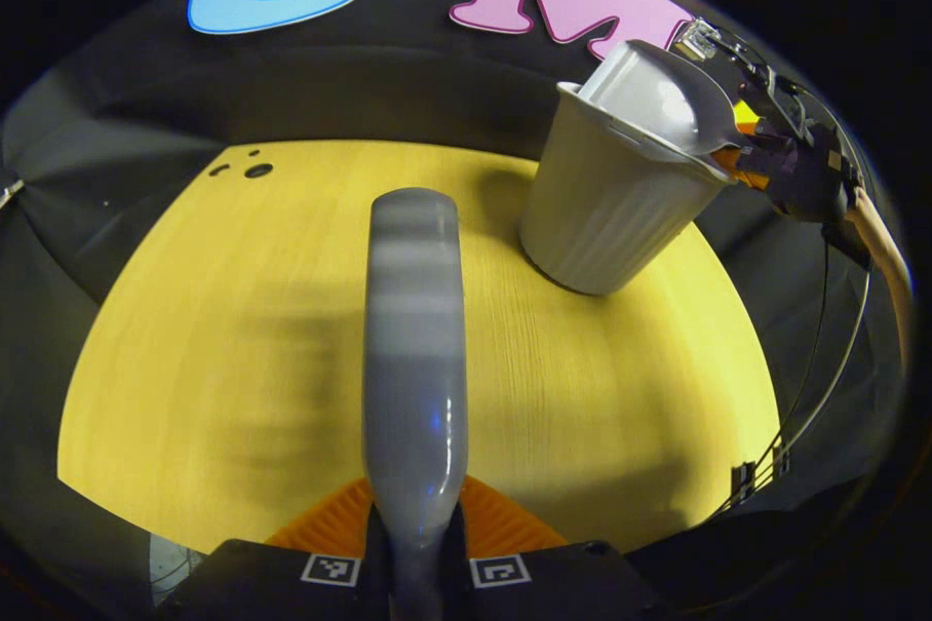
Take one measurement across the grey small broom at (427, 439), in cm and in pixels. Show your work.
Actual span ≈ 3.6 cm
Edge pixels: (363, 439), (467, 439)
Apparent span = 467 - 363 = 104 px
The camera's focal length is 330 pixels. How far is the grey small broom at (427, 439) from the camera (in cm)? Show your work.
Distance = focal length × actual span / apparent span = 330 × 3.6 / 104 = 11.4 cm
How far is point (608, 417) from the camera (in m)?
0.280
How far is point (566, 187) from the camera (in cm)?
26.7
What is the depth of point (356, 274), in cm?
34.9
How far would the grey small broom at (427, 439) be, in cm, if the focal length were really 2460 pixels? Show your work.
Distance = focal length × actual span / apparent span = 2460 × 3.6 / 104 = 85.2 cm
